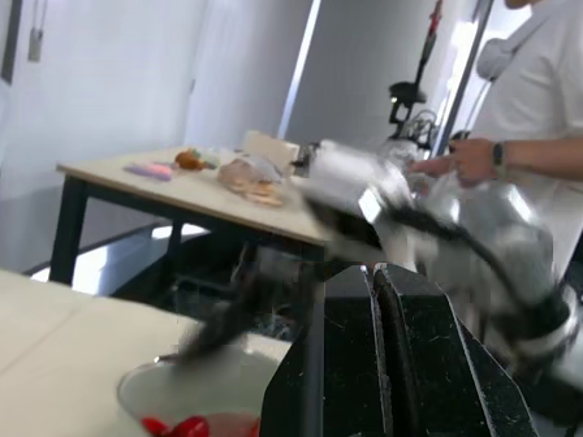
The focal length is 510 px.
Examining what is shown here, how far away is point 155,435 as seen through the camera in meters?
0.376

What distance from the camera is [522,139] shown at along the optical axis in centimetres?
95.7

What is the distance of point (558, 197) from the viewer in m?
0.930

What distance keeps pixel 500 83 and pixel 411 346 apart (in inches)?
41.30

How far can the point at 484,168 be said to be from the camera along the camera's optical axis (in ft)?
3.095

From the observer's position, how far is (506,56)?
3.300 ft

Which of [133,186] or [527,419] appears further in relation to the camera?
[133,186]

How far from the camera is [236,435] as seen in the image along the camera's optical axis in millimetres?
408

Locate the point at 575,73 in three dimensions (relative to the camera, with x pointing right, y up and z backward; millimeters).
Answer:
(513, 262, -899)

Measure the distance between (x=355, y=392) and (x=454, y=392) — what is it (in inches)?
0.47

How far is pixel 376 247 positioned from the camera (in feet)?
0.838

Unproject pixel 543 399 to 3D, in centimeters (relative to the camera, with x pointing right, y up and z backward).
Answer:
(17.9, -12.9, -34.6)

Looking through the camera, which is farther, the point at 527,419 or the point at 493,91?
the point at 493,91

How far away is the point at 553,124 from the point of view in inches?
36.94

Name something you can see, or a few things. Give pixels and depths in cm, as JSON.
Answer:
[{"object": "person", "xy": [558, 73], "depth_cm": 92.1}]

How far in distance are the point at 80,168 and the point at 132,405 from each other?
1.018 metres

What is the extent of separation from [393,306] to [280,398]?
0.068 ft

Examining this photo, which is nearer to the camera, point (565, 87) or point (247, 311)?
point (247, 311)
